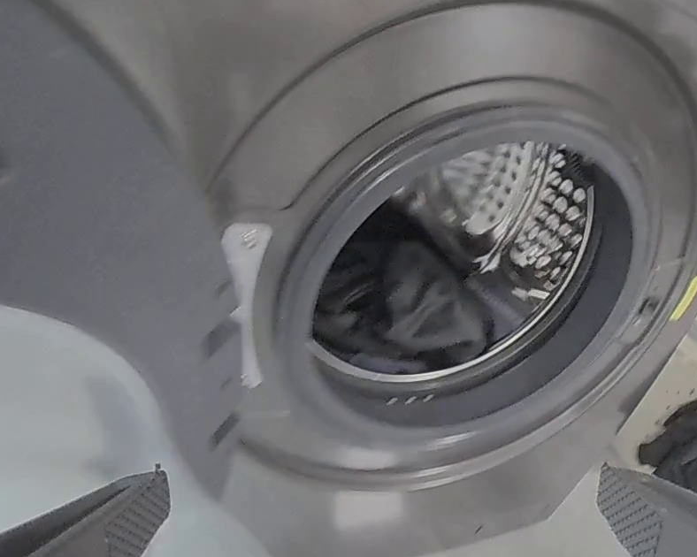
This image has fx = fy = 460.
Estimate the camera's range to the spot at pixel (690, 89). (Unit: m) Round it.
0.26 m
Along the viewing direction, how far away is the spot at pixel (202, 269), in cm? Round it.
19 cm
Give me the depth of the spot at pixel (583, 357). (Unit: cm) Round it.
42 cm
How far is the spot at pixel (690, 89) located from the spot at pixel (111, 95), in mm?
356 mm
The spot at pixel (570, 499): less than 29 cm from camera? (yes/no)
no
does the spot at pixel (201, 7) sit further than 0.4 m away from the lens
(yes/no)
no
